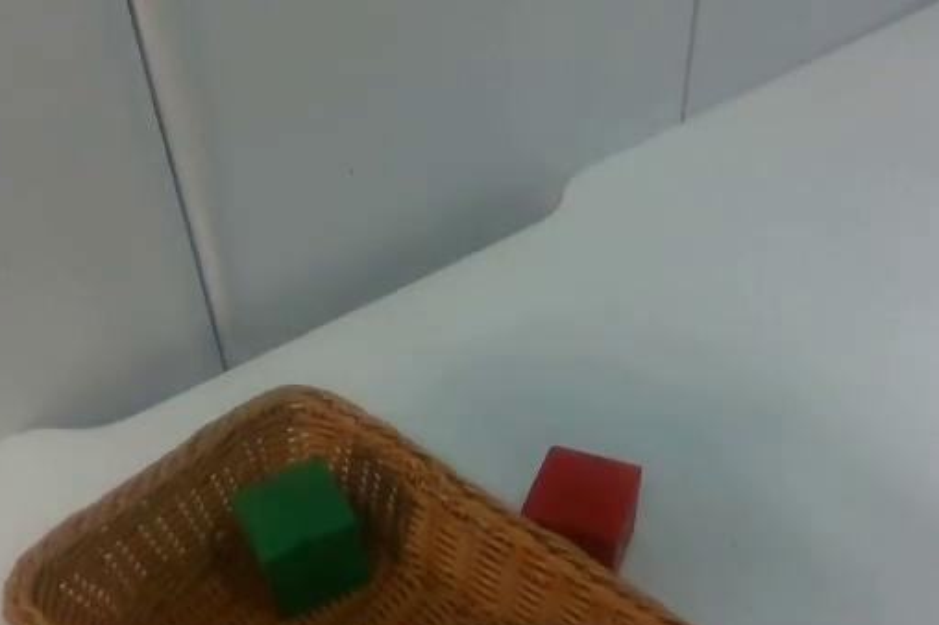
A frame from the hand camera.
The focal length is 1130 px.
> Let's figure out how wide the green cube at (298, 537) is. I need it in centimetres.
5.2 cm
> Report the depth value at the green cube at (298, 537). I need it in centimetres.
52.7 cm
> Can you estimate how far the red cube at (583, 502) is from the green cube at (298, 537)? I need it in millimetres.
138 mm
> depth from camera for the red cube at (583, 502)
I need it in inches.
21.7 in
